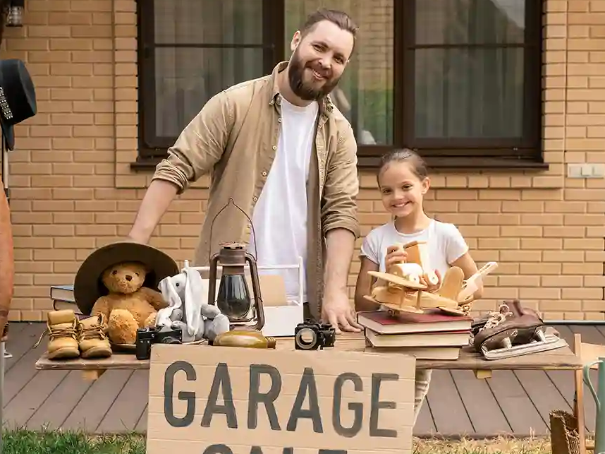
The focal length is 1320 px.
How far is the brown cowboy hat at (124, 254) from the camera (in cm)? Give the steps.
Endpoints: (74, 298), (175, 262)
Real size ≈ 32.9 cm
Size in pixels = √((175 - 74)² + (298 - 262)²) = 107 px
Distance from the camera = focal length × real size / size in pixels = 1320 × 32.9 / 107 = 405.9 cm
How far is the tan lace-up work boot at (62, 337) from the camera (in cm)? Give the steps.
Endpoints: (62, 309), (62, 359)
Real size ≈ 14.4 cm
Size in pixels = 359 - 309 = 50 px
Distance from the camera = focal length × real size / size in pixels = 1320 × 14.4 / 50 = 380.2 cm
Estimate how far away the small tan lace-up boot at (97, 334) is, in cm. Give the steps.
Endpoints: (95, 315), (95, 358)
Real size ≈ 12.4 cm
Size in pixels = 358 - 315 = 43 px
Distance from the camera = focal length × real size / size in pixels = 1320 × 12.4 / 43 = 380.7 cm
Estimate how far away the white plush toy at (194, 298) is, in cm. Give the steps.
Endpoints: (187, 263), (224, 332)
Real size ≈ 23.0 cm
Size in pixels = √((224 - 187)² + (332 - 263)²) = 78 px
Distance from the camera = focal length × real size / size in pixels = 1320 × 23.0 / 78 = 389.2 cm
